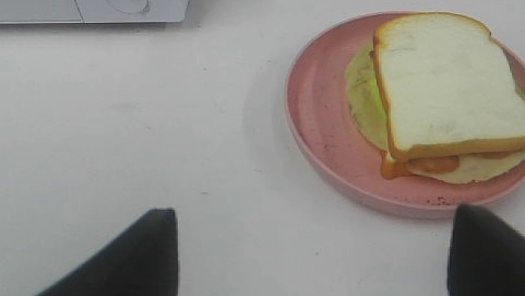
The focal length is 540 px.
Question: If this photo were flipped top-to-bottom, on which side of centre would the sandwich at (452, 93) be: left or right?
Answer: right

Question: To centre the sandwich at (452, 93) in a zoomed-in view, which direction should the view window pan, left or right?
Answer: right

